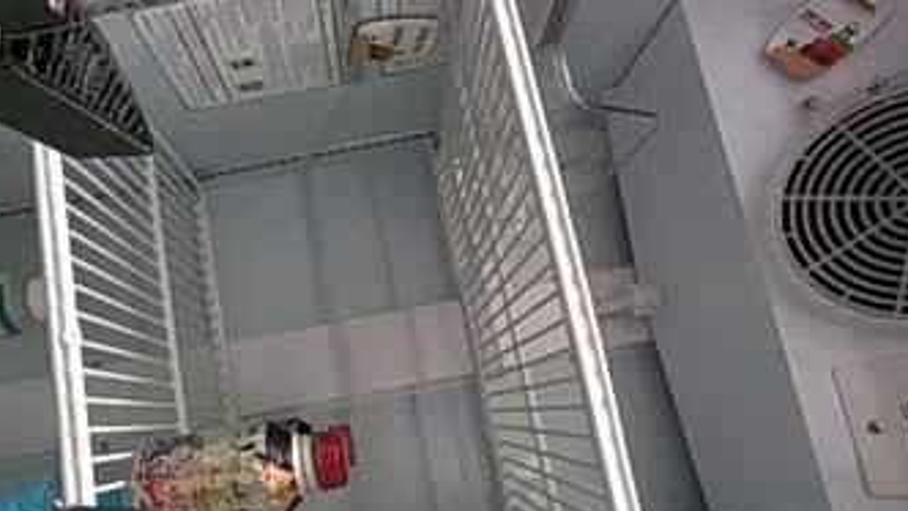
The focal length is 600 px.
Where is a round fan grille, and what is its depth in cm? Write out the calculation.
Pixel: (876, 192)
Edge pixels: (860, 105), (860, 310)
Apparent size = 310 - 105 = 205 px
Physical size ≈ 14.6 cm
Depth = focal length · physical size / apparent size = 600 · 14.6 / 205 = 42.7 cm
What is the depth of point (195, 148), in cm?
61.7
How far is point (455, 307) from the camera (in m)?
0.656
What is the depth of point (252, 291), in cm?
68.5
